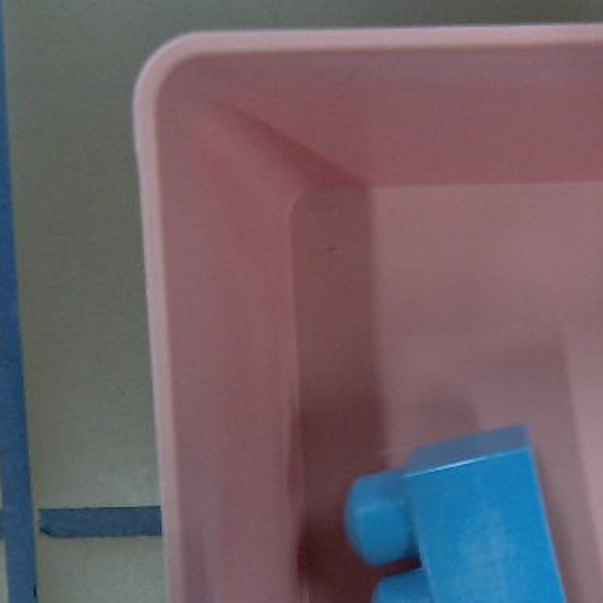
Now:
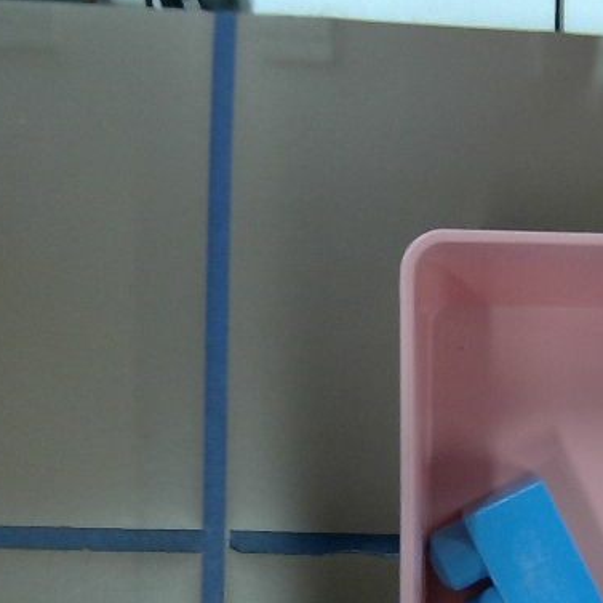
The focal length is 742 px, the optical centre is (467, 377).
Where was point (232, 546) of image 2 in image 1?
[43, 529]
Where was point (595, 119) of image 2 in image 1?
out of view
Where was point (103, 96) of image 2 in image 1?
out of view
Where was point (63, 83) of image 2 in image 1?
out of view
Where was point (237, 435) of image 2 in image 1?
[37, 382]
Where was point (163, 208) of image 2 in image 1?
out of view
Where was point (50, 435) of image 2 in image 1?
out of view
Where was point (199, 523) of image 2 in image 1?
out of view
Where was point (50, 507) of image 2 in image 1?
out of view
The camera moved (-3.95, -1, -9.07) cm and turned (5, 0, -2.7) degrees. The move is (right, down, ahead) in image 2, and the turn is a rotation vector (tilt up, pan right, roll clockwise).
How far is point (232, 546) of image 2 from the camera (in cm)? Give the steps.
Match in image 1: (43, 529)
Lens distortion: small
Without the rotation = (43, 529) rotated by (-5, 0, 2.7) degrees = (26, 577)
Parallax in x = 26 - 232 = -206 px
Pixels from centre = 26 - 467 = -441 px
Depth = (focal length * move right - pixels from centre * move ahead) / parallax = (742 * (-3.95) - (-441) * (-9.07)) / (-206) = (-2930.9 - 3999.87) / (-206) = -6930.77 / (-206) = 33.6 cm
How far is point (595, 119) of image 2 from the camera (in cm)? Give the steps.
Match in image 1: out of view, so can't triangulate
Estimated depth ≈ 34.9 cm
